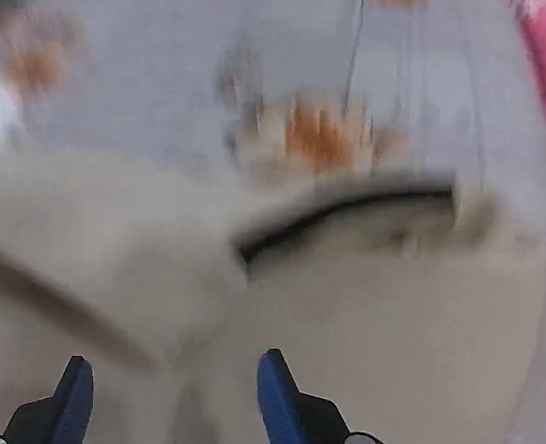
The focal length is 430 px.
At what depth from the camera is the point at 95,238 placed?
189 millimetres

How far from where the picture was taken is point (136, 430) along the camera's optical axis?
0.515ft

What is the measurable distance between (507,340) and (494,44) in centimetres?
29.0

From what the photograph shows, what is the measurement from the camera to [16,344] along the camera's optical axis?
0.593ft

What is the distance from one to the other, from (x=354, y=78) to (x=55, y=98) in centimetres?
23.5

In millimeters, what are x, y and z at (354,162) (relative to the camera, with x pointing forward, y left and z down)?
(264, -51, -37)

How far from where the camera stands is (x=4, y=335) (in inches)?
7.23

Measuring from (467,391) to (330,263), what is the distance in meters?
0.09

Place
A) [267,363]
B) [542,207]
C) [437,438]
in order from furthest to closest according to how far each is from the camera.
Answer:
[542,207], [437,438], [267,363]

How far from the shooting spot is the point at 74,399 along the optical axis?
0.09 metres

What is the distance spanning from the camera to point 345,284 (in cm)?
19.4

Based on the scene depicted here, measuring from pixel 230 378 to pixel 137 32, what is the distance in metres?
0.33

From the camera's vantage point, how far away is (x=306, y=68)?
0.32 m

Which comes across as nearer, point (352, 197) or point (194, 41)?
point (352, 197)

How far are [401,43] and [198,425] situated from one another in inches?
13.04

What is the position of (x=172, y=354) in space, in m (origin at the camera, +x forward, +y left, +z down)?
(0.172, 0.041, 0.056)

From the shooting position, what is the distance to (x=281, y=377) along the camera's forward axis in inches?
4.06

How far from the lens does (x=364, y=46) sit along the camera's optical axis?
339mm

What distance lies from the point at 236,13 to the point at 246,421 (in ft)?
1.14

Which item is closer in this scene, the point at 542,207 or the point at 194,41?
the point at 542,207

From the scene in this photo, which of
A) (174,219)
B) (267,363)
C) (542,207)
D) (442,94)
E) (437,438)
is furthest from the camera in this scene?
(442,94)

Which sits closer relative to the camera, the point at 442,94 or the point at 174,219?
the point at 174,219

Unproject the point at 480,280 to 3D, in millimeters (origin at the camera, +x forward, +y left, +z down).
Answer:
(194, -103, 25)
